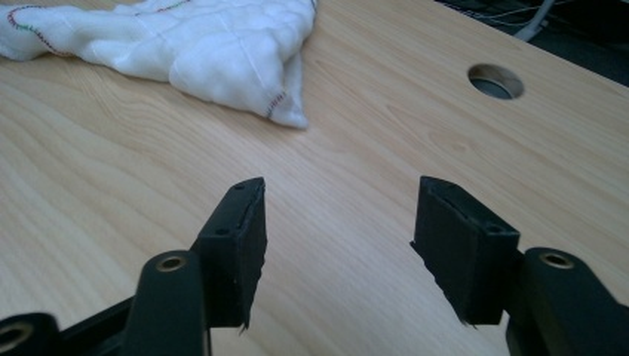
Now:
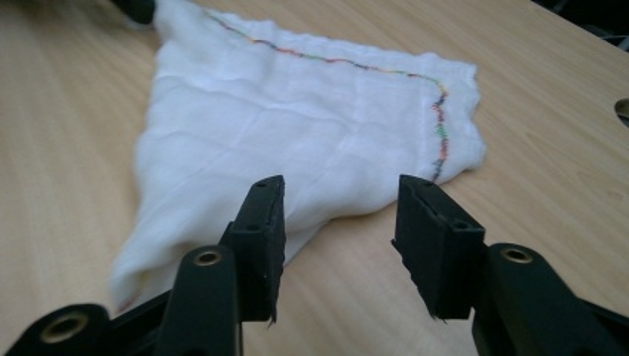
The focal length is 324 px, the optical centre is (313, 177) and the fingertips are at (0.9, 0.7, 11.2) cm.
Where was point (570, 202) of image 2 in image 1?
[419, 160]
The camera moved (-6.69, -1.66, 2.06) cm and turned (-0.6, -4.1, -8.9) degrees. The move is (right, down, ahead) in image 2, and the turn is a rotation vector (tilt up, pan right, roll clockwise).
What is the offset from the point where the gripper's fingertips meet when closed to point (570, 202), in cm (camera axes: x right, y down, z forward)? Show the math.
In image 1: (419, 160)
Lens distortion: small
Without the rotation = (419, 160) rotated by (0.6, 4.1, 8.9) degrees = (447, 175)
Shift in x = 447 - 570 = -123 px
Pixels from centre = 447 - 313 = 134 px
Depth = (focal length * move right - pixels from centre * move ahead) / shift = (324 * (-6.69) - 134 * 2.06) / (-123) = (-2167.56 - 276.04) / (-123) = -2443.6 / (-123) = 19.9 cm
Right of the camera ≈ 16.0 cm
Down from the camera ≈ 1.5 cm
From the fingertips = (right, down, depth) - fingertips = (16.0, 1.5, 19.9) - (0.9, 0.7, 11.2) = (15.1, 0.8, 8.7) cm
Is that point where the fingertips would close? no
